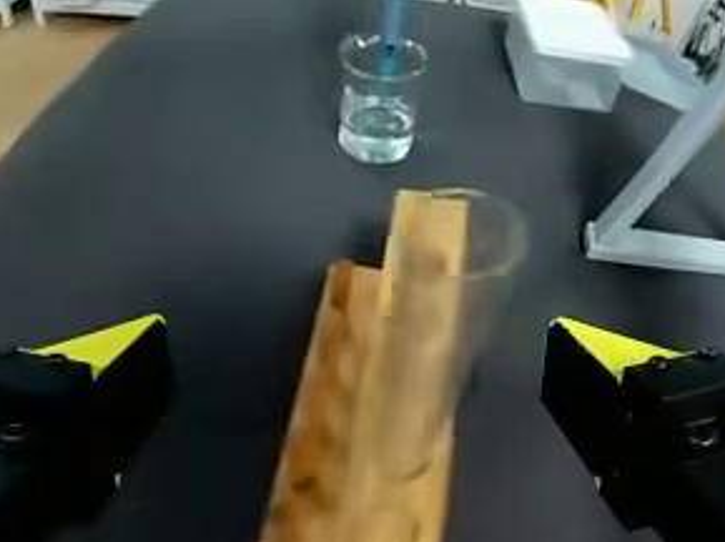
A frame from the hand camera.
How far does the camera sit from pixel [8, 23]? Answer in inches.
75.7in
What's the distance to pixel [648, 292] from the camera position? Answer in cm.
33.6cm
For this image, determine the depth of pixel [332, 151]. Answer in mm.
409mm
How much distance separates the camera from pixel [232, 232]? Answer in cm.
35.2cm
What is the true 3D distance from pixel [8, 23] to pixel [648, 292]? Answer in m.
2.724m
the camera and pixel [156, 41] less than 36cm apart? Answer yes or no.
No
